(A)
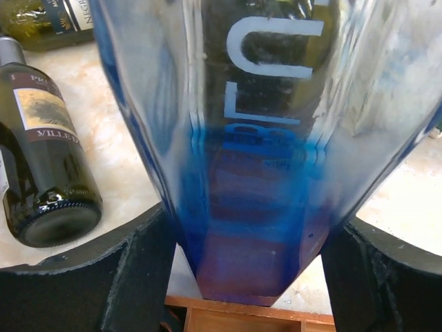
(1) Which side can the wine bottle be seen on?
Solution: left
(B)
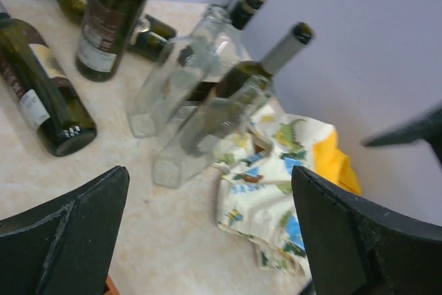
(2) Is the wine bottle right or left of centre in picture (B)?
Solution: left
